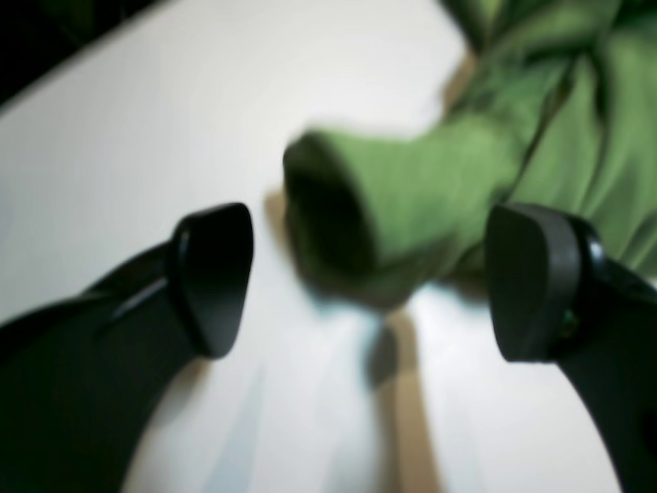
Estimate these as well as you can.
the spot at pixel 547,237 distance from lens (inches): 3
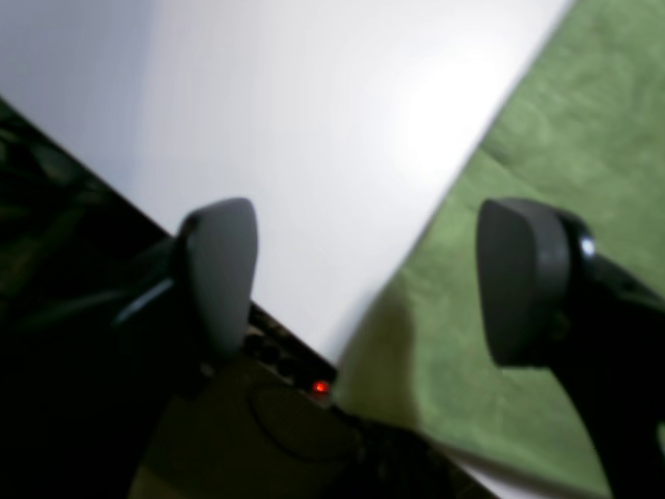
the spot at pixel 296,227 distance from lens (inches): 6
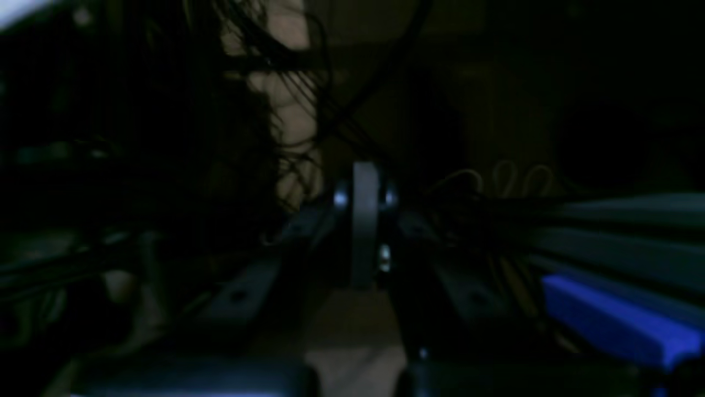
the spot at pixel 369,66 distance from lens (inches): 22
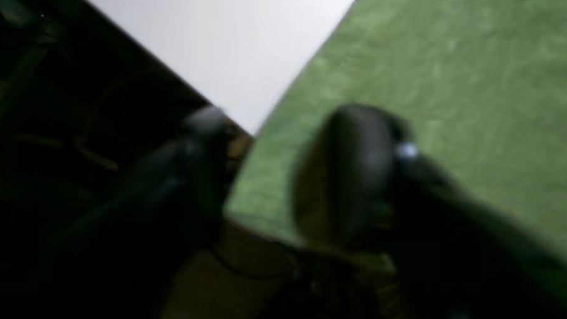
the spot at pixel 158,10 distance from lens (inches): 4
